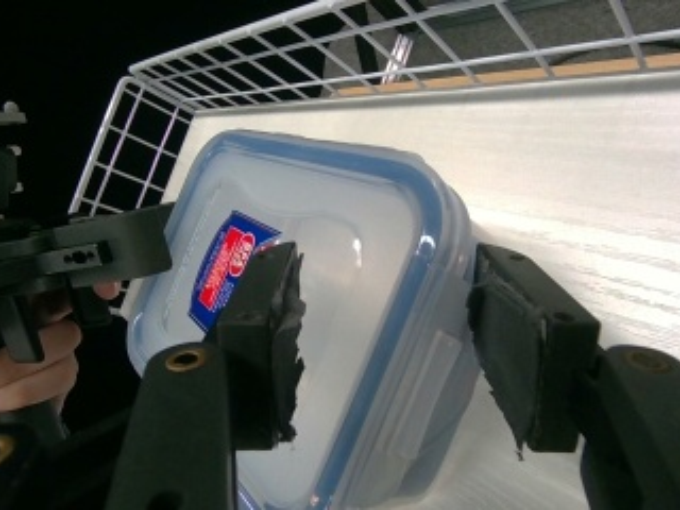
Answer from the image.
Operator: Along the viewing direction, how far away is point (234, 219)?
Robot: Approx. 0.140 m
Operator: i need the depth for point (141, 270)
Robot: Approx. 0.161 m
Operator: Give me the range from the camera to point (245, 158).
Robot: Approx. 0.152 m
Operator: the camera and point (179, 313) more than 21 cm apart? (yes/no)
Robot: No
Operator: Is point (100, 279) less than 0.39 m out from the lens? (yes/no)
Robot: Yes
